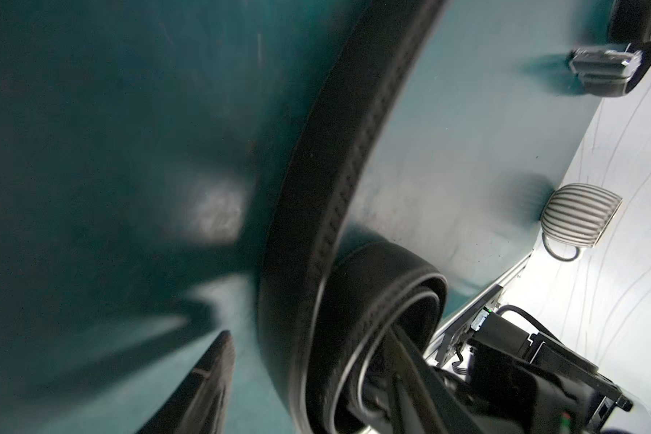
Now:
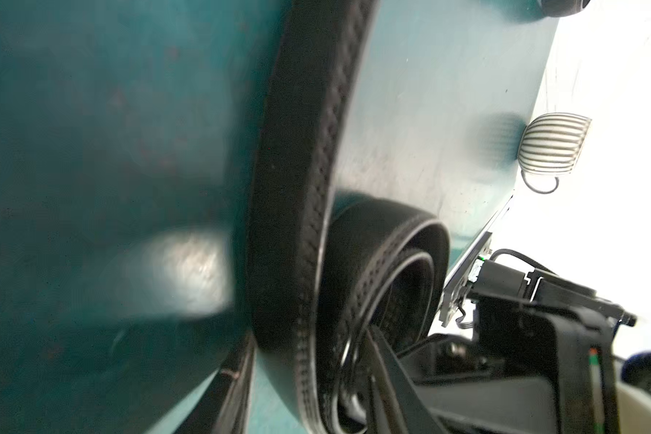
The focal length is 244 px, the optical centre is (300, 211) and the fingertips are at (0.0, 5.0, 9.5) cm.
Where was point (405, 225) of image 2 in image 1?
[413, 272]
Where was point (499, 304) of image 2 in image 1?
[495, 355]
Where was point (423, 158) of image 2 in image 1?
[446, 210]
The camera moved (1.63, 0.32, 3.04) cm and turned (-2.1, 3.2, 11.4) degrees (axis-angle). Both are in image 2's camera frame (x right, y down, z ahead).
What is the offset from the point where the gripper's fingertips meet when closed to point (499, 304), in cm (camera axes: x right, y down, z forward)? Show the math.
Same point in image 1: (495, 355)
Lens distortion: small
Without the rotation = (495, 355) rotated by (2.1, -3.2, -11.4) degrees = (492, 300)
Parallax in x = 492 - 499 = -7 px, too small to triangulate
Depth ≈ 15.1 cm
Right of the camera ≈ 12.4 cm
Down from the camera ≈ 5.4 cm
Offset = (right, down, depth) - fingertips = (12.4, 5.4, 15.1) - (0.0, 5.0, 9.5) = (12.4, 0.4, 5.6) cm
Between the fingers? no
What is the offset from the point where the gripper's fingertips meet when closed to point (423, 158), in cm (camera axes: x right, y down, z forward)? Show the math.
Same point in image 1: (446, 210)
Lens distortion: small, but non-square pixels can throw off triangulation
Depth ≈ 15.2 cm
Right of the camera ≈ 7.7 cm
Down from the camera ≈ -3.1 cm
Offset = (right, down, depth) - fingertips = (7.7, -3.1, 15.2) - (0.0, 5.0, 9.5) = (7.7, -8.1, 5.7) cm
Between the fingers? no
